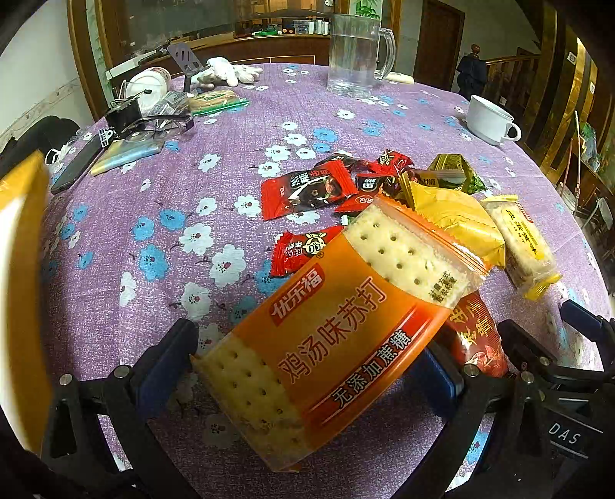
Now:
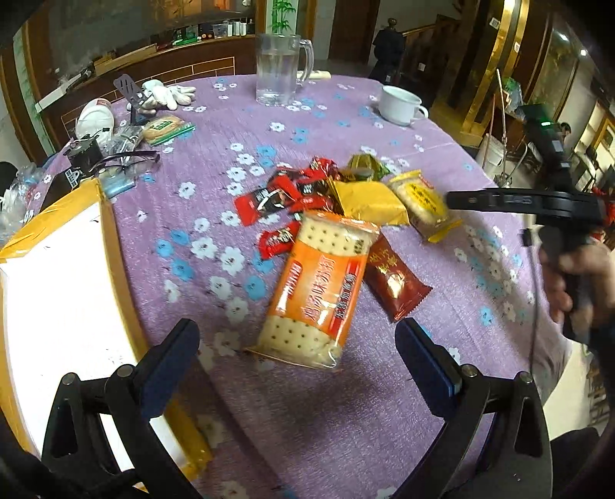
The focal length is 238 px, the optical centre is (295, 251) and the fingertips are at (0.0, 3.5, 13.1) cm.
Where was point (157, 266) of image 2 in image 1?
[125, 250]
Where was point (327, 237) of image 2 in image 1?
[394, 249]
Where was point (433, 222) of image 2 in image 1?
[532, 269]
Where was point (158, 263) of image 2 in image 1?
[127, 247]
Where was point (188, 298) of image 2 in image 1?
[144, 306]
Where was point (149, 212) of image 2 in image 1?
[153, 182]
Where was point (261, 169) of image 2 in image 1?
[312, 153]
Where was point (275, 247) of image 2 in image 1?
[295, 260]
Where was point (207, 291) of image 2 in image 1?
[174, 303]
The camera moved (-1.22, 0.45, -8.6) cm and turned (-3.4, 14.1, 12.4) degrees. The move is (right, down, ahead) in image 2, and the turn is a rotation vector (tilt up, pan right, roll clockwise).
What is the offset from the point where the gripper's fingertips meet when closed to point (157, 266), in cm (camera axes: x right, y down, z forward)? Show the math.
Same point in image 1: (125, 250)
Lens distortion: too large to triangulate
Estimated depth ≈ 17.5 cm
Right of the camera ≈ -11.6 cm
Down from the camera ≈ 1.2 cm
Offset = (right, down, depth) − fingertips = (-11.6, 1.2, 17.5) − (0.0, 3.5, 13.1) = (-11.6, -2.3, 4.4) cm
Between the fingers? no
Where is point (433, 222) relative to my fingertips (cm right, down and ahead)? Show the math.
Same point in image 1: (532, 269)
Lens distortion: too large to triangulate
Estimated depth ≈ 23.2 cm
Right of the camera ≈ 15.4 cm
Down from the camera ≈ -3.3 cm
Offset = (right, down, depth) − fingertips = (15.4, -3.3, 23.2) − (0.0, 3.5, 13.1) = (15.4, -6.8, 10.1) cm
Between the fingers? no
